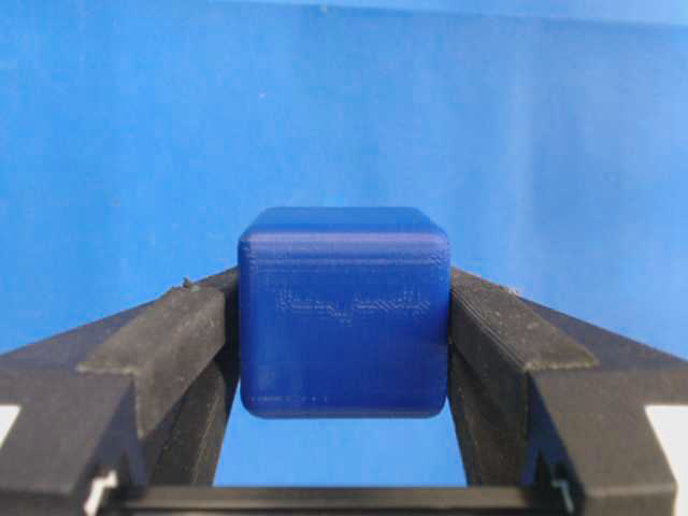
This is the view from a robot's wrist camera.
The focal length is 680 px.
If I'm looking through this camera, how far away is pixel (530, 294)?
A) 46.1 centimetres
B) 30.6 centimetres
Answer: B)
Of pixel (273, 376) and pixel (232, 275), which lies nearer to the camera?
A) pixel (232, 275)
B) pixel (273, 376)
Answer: B)
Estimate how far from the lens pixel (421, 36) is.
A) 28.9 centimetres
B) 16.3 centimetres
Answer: A)
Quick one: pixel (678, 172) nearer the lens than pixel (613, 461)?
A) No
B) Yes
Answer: A)
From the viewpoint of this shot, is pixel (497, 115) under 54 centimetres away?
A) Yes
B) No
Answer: A)
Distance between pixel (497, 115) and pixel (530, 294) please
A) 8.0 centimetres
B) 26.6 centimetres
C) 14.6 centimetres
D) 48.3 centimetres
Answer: A)
